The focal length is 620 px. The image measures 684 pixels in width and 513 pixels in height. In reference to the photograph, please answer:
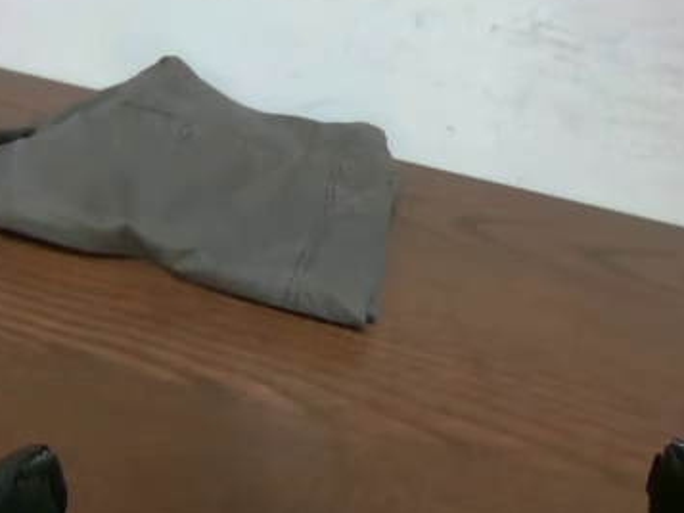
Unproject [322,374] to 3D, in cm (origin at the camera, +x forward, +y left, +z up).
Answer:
(34.6, 1.0, -6.5)

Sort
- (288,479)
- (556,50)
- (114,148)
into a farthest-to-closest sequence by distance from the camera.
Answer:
1. (556,50)
2. (114,148)
3. (288,479)

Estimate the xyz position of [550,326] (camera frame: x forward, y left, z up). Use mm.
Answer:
(424, -144, -48)

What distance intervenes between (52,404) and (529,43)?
45.9 centimetres

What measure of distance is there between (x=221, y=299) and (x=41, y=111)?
29.9 cm

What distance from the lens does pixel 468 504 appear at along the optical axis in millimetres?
291

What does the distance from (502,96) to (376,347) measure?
30.2 cm

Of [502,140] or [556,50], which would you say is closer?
[556,50]

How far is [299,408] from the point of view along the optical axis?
1.061 feet

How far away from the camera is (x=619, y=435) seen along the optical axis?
0.35 m

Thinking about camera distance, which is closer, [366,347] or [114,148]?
[366,347]

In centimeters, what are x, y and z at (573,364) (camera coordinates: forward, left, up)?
(39.2, -14.8, -6.9)

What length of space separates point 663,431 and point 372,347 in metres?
0.18

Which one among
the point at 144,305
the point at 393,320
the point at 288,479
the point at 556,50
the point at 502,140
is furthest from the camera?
the point at 502,140

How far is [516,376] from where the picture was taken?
374mm

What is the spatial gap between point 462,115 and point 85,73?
363 mm

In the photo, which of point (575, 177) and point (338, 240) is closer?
point (338, 240)

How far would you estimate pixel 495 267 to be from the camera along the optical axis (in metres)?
0.48

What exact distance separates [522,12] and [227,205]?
0.30 m

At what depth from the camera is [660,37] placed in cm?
51.6

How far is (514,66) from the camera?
1.789 ft

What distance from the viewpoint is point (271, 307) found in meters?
0.39

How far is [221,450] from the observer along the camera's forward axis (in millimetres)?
293
